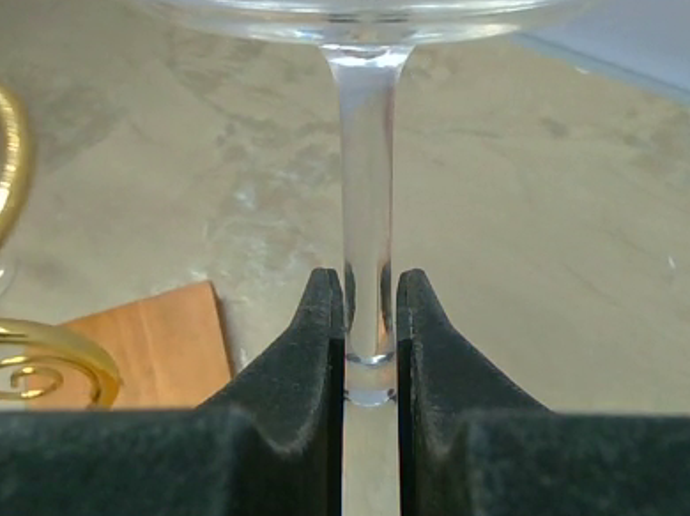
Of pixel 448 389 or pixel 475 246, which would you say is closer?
pixel 448 389

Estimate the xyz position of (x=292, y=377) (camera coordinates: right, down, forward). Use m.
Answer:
(-0.007, 0.015, 0.090)

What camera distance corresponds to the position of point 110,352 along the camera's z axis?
1.420 ft

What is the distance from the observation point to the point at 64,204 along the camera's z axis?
52.7 centimetres

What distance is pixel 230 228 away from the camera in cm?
49.8

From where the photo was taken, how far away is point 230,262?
483 millimetres

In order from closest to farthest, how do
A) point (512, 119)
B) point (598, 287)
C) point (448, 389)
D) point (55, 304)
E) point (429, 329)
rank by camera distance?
1. point (448, 389)
2. point (429, 329)
3. point (598, 287)
4. point (55, 304)
5. point (512, 119)

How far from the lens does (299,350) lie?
10.0 cm

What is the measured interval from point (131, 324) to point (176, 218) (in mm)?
98

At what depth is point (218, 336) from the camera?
1.408ft

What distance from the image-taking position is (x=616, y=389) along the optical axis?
405 mm

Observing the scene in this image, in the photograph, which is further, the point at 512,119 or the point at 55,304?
the point at 512,119

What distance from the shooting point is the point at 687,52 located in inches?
20.58

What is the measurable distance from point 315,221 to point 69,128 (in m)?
0.233

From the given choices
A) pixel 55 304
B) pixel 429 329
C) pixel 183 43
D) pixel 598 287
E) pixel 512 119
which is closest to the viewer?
pixel 429 329

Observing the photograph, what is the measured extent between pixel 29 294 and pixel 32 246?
0.040 m

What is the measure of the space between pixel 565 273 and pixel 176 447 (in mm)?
440

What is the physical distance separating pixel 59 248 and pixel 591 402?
37.4 centimetres

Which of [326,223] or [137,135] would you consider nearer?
[326,223]

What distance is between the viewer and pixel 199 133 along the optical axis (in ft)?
1.810

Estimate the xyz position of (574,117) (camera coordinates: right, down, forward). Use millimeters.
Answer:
(176, -108, 519)

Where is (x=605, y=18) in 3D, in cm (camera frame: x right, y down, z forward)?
(21.3, -19.6, 54.5)

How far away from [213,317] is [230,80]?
23.5cm
